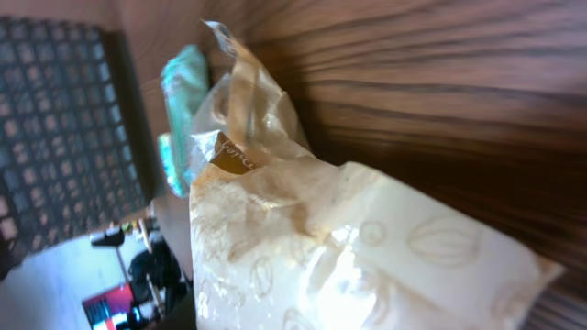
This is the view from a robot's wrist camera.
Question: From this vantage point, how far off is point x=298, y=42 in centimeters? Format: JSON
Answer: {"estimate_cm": 13.7}

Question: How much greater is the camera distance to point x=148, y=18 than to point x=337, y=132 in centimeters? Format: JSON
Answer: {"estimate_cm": 23.1}

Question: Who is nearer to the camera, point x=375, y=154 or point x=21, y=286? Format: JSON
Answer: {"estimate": "point x=375, y=154"}

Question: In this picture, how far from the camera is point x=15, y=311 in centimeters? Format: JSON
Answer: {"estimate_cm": 327.4}

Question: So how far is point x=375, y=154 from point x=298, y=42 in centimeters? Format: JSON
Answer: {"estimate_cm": 6.4}

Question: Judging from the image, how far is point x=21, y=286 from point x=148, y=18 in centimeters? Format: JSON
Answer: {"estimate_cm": 446.2}

